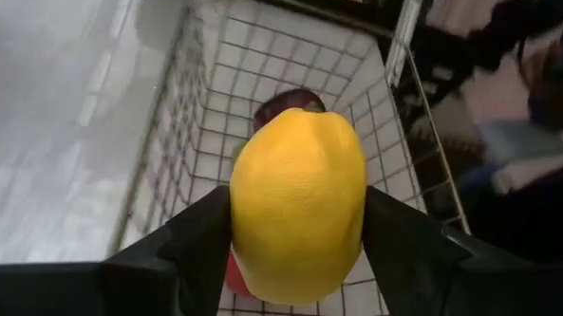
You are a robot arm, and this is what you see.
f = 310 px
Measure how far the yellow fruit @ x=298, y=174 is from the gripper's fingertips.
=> about 0.026 meters
